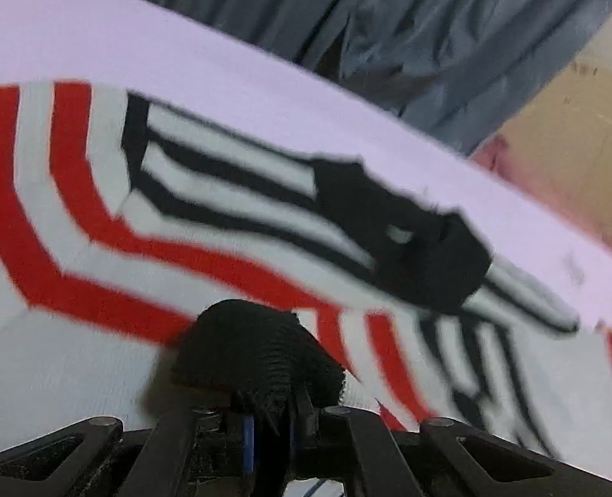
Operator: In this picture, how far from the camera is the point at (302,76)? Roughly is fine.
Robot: Approximately 41 cm.
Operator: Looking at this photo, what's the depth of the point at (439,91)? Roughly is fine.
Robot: Approximately 137 cm.
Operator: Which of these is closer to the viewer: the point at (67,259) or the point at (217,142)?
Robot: The point at (67,259).
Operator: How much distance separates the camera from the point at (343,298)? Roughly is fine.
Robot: Approximately 23 cm.
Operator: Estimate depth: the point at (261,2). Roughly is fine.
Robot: Approximately 125 cm.
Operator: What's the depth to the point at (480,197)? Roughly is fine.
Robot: Approximately 44 cm.
